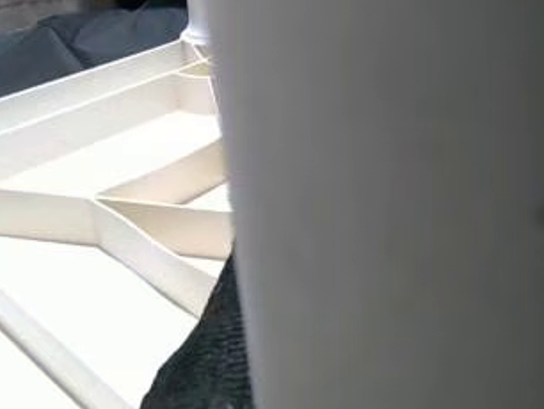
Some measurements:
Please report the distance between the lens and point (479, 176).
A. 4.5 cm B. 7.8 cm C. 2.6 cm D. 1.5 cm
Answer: A. 4.5 cm
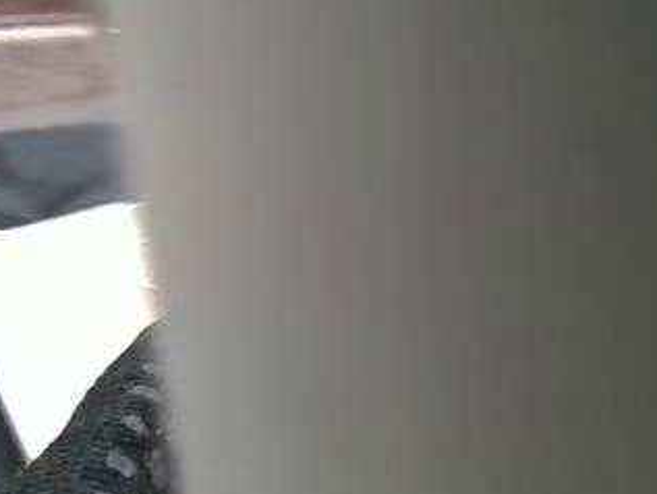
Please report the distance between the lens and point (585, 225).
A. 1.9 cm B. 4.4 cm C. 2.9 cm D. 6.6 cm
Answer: B. 4.4 cm
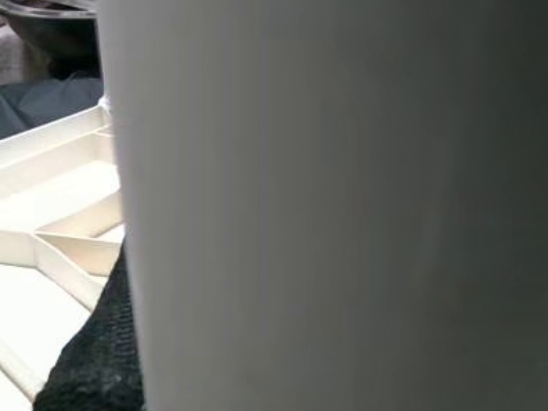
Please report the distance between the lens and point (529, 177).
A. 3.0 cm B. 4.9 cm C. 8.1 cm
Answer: B. 4.9 cm
